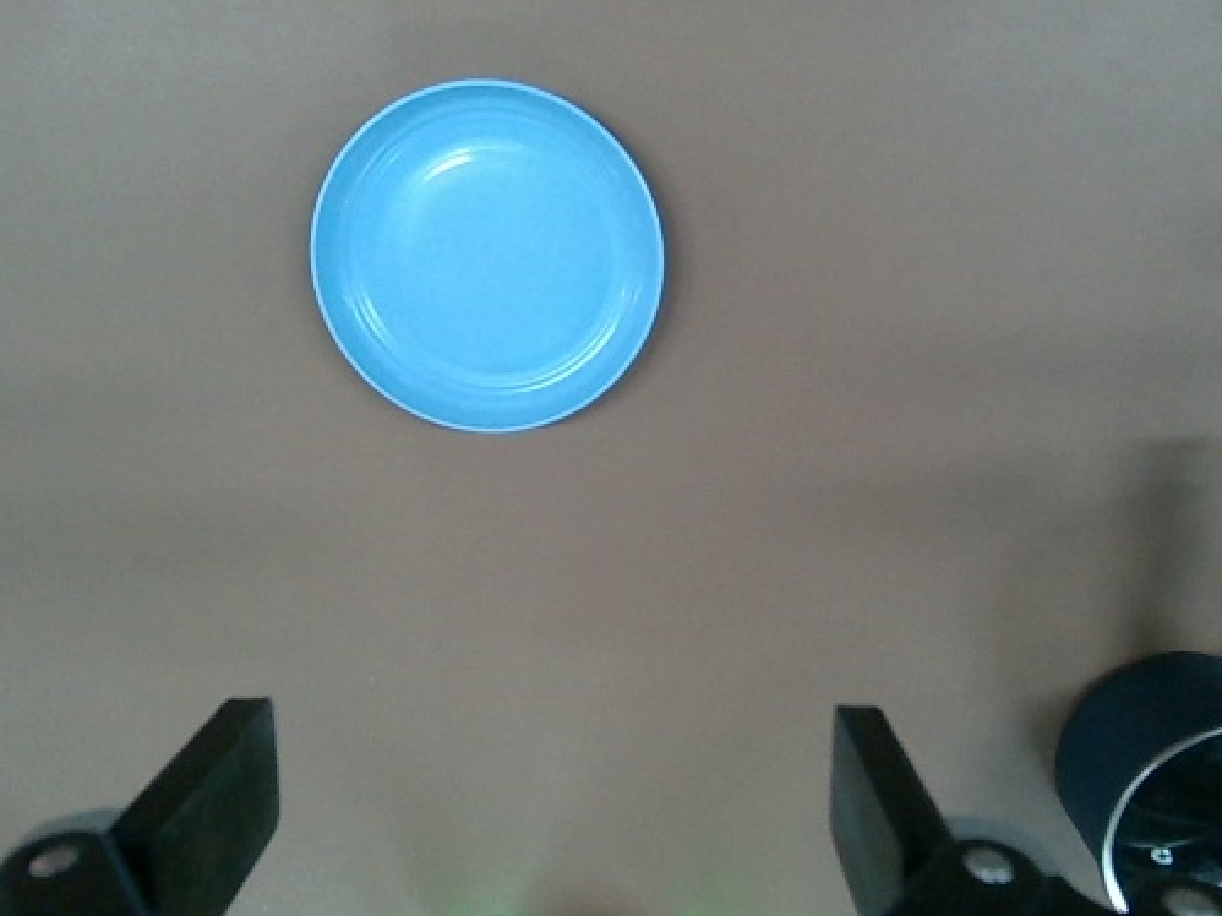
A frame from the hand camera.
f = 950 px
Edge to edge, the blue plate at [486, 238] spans 200 mm.
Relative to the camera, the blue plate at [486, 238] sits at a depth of 548 mm.
